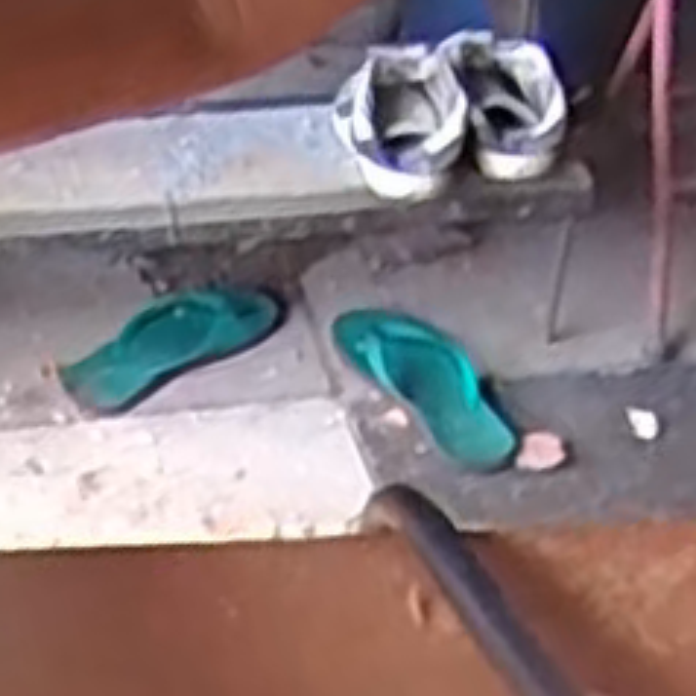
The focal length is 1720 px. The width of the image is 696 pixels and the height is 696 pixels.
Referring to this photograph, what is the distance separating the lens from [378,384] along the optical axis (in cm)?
177.9

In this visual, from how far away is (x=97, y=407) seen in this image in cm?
171.7

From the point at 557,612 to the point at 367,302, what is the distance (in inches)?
63.36

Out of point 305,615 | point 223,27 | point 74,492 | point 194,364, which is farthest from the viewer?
point 194,364

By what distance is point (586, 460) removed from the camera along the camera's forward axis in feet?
5.65

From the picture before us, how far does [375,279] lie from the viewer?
1914mm

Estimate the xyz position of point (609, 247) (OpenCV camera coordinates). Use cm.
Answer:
(28.6, -11.1, 193.9)

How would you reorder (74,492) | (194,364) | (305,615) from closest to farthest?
(305,615) < (74,492) < (194,364)

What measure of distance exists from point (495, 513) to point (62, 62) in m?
1.34

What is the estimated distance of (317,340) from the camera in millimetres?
1835

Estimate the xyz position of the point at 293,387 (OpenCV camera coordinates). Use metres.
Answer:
(-0.056, 0.041, 1.780)

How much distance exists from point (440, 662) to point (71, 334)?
1561 millimetres

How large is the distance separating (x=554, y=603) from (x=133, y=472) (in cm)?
139.3

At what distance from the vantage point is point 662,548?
0.29 m

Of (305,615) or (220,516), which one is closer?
(305,615)

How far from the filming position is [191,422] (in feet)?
5.63

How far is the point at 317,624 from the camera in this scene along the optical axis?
27.0 cm

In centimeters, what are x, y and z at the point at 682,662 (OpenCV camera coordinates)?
(5.1, 4.8, 27.1)

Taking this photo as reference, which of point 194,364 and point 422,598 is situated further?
point 194,364

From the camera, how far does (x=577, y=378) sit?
181.1cm

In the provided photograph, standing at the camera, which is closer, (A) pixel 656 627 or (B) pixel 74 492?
(A) pixel 656 627

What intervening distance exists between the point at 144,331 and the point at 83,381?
0.303ft

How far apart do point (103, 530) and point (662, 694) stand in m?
1.36
